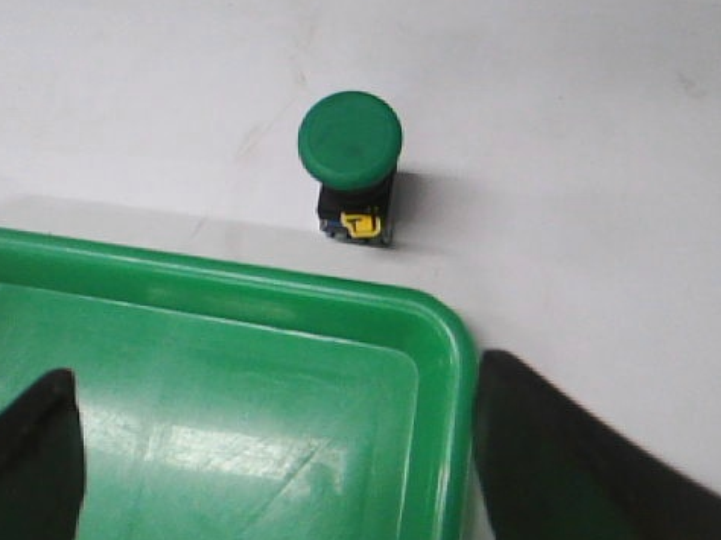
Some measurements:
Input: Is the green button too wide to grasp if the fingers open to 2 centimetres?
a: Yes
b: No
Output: a: Yes
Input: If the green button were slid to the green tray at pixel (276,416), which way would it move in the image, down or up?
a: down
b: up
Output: a: down
